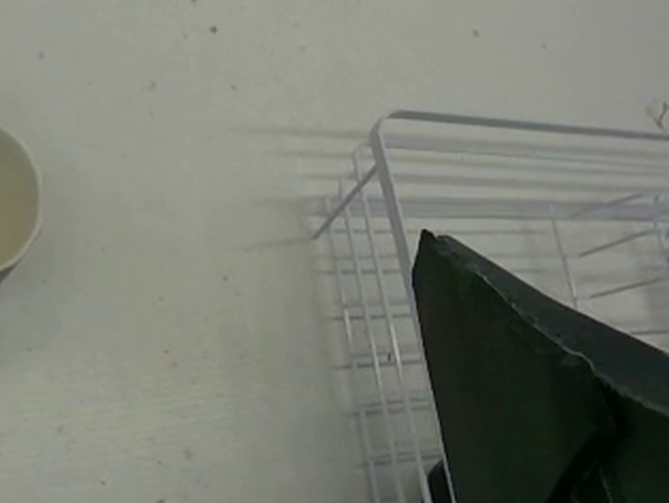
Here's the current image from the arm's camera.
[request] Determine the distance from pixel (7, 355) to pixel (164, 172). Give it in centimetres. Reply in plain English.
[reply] The estimated distance from pixel (164, 172) to pixel (7, 355) is 14.9 centimetres.
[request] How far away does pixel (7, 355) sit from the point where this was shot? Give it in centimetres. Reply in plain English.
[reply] In this image, the depth of pixel (7, 355) is roughly 43.0 centimetres.
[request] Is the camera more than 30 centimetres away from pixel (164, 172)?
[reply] Yes.
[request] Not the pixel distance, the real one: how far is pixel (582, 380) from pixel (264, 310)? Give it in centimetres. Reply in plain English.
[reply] Straight-line distance, pixel (582, 380) to pixel (264, 310): 43.4 centimetres.
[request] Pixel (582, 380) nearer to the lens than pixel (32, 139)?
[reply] Yes.
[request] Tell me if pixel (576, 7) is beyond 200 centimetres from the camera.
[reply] No.
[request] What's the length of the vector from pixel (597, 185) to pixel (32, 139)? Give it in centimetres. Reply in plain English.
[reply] The straight-line distance between pixel (597, 185) and pixel (32, 139) is 46.3 centimetres.
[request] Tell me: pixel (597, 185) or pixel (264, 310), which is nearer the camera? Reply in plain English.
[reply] Between pixel (597, 185) and pixel (264, 310), the lens is nearest to pixel (264, 310).
